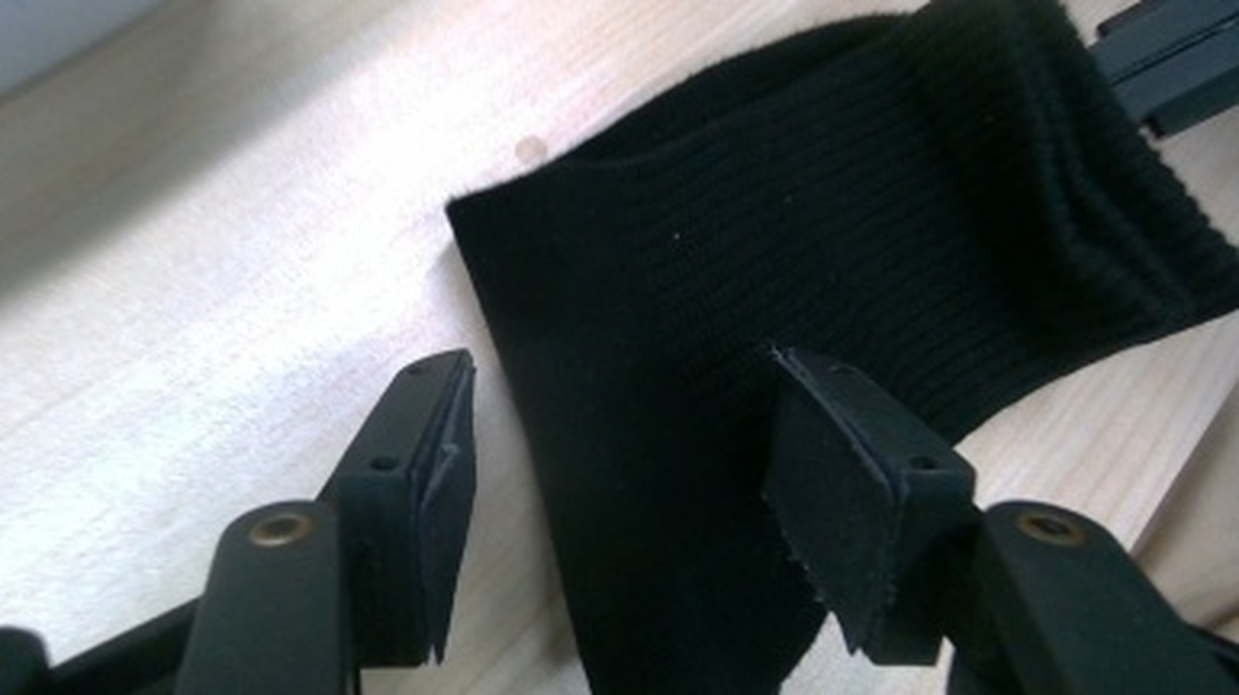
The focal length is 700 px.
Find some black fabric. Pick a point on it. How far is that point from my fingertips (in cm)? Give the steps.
Where the fingertips would meet: pixel (616, 407), depth ≈ 11.4 cm
Black fabric: pixel (889, 201), depth ≈ 12.4 cm
Ahead = object depth - fingertip depth = 12.4 - 11.4 = 1.0 cm
Right of the fingertips ≈ 5.0 cm
Down from the fingertips ≈ -3.6 cm
Distance = √(ahead² + right² + down²) = √(1.0² + 5.0² + (-3.6)²) = 6.2 cm
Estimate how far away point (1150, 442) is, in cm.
16.3
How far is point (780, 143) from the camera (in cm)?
12.1
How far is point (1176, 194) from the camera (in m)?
0.11
